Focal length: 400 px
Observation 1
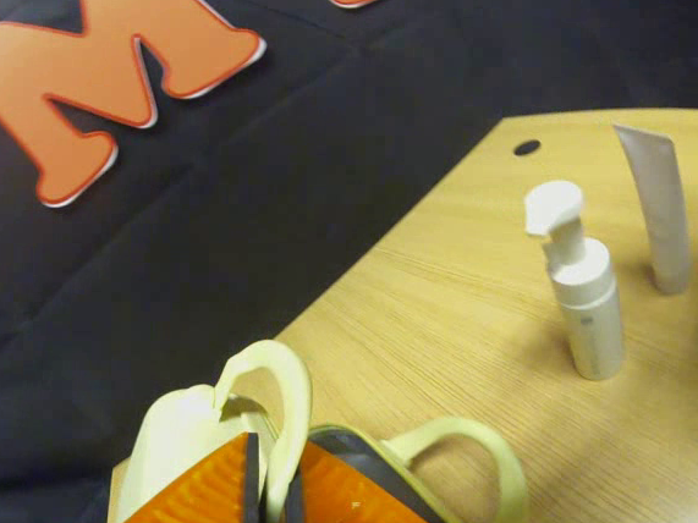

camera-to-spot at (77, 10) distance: 34.4 centimeters
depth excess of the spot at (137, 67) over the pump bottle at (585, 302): 21.1 centimeters
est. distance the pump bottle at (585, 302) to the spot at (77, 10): 68.6 centimeters
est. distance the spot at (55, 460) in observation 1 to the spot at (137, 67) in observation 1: 78.3 centimeters
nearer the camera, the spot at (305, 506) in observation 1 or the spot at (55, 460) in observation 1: the spot at (305, 506) in observation 1
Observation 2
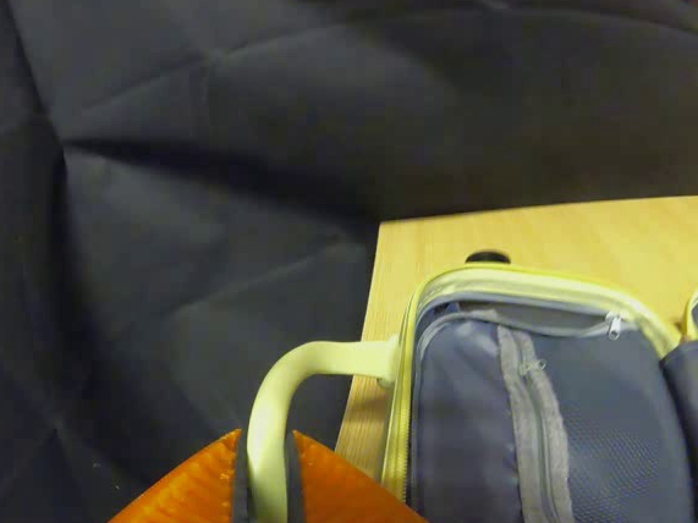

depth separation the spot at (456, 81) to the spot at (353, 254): 16.3 centimeters
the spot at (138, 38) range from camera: 38.7 centimeters
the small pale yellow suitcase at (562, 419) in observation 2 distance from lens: 21.9 centimeters
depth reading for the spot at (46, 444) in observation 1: 47.3 centimeters
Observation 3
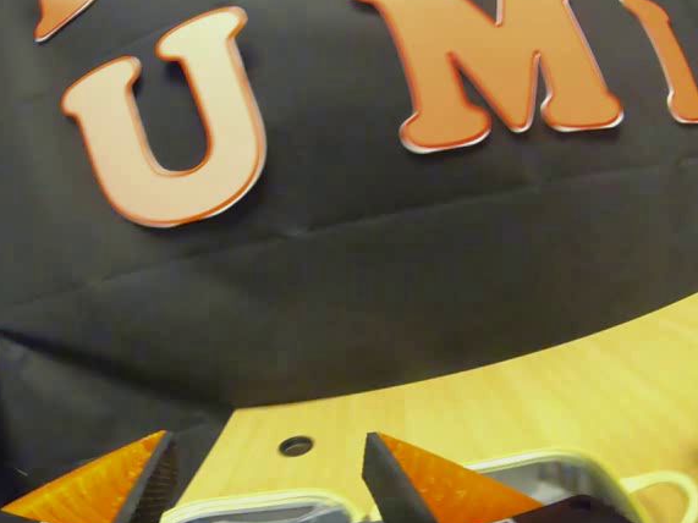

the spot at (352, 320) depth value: 59.9 centimeters
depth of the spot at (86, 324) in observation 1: 48.9 centimeters
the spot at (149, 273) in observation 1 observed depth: 52.0 centimeters
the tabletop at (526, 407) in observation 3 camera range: 49.9 centimeters
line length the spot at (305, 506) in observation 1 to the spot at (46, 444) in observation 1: 71.2 centimeters
